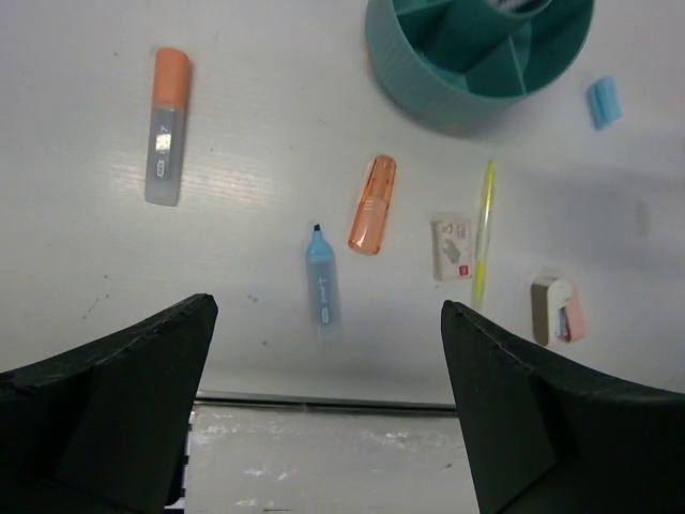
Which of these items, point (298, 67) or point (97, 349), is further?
point (298, 67)

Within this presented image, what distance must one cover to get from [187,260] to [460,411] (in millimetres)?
276

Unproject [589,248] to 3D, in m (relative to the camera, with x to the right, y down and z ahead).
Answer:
(0.241, -0.012, 0.407)

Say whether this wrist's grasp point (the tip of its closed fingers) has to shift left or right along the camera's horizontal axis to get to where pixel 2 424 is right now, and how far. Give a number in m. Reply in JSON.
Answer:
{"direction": "left", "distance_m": 0.042}

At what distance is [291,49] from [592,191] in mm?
308

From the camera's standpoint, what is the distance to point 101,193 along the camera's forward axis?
0.328 metres

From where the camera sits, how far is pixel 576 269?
40.6 centimetres

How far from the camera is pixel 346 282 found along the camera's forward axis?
1.207ft

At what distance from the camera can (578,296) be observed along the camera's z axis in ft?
1.343

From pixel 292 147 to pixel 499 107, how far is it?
0.534 ft

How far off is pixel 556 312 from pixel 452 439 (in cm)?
15.2

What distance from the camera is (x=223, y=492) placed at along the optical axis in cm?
35.9

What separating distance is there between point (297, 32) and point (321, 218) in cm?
15.4

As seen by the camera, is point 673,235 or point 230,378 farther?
point 673,235

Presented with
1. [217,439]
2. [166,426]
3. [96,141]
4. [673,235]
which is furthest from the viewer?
[673,235]

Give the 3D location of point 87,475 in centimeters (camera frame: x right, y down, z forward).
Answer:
(-4.8, 4.0, 7.8)

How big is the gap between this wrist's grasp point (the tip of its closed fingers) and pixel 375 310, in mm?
230

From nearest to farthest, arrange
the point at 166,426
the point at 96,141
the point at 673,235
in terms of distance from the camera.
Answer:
1. the point at 166,426
2. the point at 96,141
3. the point at 673,235

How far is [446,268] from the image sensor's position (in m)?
0.367

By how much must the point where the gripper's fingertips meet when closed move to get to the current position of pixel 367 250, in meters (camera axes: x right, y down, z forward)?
(0.027, -0.026, 0.209)

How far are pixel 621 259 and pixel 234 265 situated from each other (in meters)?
0.373

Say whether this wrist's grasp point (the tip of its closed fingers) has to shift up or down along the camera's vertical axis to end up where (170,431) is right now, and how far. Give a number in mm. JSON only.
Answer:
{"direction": "down", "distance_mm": 30}

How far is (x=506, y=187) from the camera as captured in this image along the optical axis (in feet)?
1.268

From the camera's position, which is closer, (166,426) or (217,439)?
(166,426)

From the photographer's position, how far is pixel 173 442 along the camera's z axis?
4.64 inches

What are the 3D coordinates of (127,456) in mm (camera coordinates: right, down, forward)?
(-48, 44, 93)

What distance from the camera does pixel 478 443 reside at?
0.353 feet
